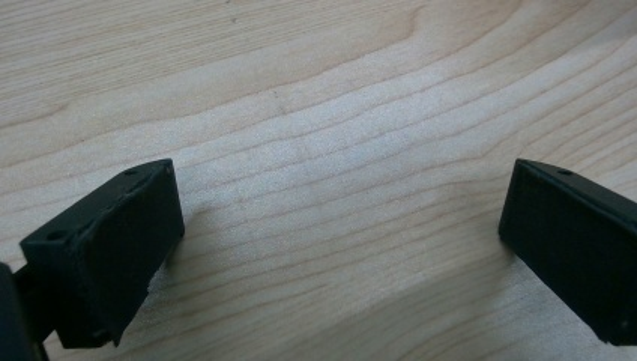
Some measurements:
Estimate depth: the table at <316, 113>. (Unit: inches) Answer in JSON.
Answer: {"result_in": 4.3}
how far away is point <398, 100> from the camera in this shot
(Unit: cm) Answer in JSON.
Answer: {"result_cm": 11.2}
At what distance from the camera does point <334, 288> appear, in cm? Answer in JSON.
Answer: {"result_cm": 8.8}
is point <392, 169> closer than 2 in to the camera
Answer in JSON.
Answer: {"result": false}
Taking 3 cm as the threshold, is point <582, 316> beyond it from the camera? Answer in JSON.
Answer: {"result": true}
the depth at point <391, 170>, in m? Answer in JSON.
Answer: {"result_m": 0.102}
